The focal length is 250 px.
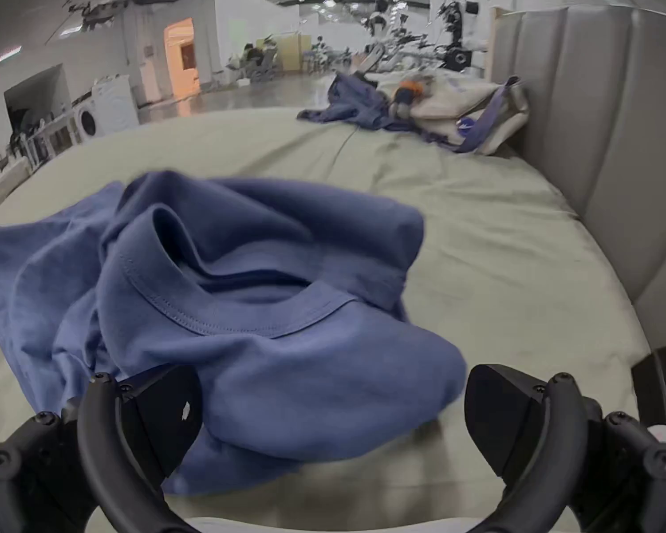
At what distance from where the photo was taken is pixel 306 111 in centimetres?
52.4

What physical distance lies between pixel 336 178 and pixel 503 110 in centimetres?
37.3

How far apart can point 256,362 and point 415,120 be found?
0.526m

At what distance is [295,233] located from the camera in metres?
0.124

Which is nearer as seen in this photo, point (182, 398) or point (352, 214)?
point (182, 398)

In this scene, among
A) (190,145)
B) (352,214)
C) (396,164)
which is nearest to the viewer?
(352,214)

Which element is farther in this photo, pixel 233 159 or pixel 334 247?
pixel 233 159

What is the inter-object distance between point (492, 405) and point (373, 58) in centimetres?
405.5

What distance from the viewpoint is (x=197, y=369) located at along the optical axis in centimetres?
8.5

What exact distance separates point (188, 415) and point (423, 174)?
33.7 cm

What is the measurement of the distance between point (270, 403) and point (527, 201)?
36.0cm

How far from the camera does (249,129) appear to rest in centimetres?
47.4

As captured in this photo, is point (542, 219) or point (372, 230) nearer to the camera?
point (372, 230)

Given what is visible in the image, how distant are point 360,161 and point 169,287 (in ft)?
1.002

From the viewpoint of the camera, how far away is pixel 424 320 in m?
0.156

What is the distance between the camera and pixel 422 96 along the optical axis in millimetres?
430

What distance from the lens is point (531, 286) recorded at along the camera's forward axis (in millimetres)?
170

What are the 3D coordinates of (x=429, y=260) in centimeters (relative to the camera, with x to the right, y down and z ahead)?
(7.8, -0.4, 19.4)

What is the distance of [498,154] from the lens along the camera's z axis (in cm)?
37.5

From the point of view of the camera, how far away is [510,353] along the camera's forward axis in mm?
134

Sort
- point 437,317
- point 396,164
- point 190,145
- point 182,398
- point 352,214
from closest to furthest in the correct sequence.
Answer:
point 182,398 → point 352,214 → point 437,317 → point 396,164 → point 190,145

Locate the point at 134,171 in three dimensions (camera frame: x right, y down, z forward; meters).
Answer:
(-0.372, -0.172, 0.354)

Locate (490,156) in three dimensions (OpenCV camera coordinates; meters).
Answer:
(0.286, -0.196, 0.372)
